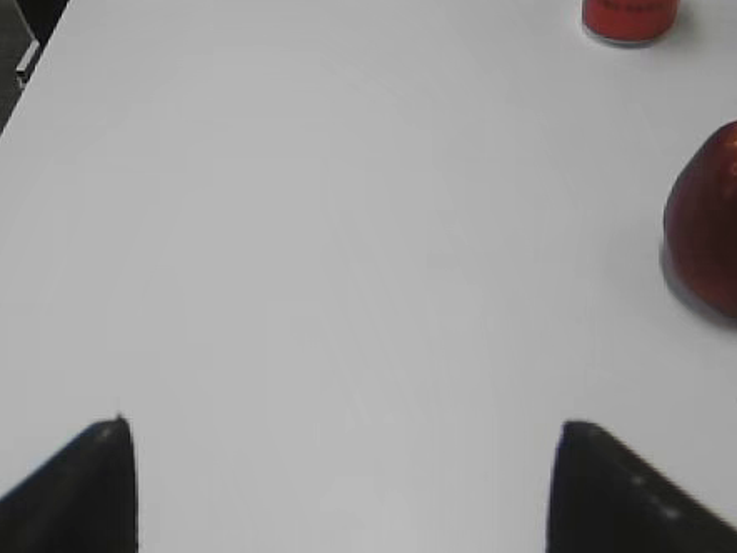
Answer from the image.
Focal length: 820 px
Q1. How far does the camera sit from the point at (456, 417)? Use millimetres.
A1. Looks like 354 millimetres.

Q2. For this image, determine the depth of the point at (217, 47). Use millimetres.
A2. 521 millimetres or so.

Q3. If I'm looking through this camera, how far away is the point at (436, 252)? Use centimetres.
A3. The depth is 40.8 centimetres.

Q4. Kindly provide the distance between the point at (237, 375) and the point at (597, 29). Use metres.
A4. Somewhere around 0.301 metres.

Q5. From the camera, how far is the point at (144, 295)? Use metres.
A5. Somewhere near 0.400 metres.

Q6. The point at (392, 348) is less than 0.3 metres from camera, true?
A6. no

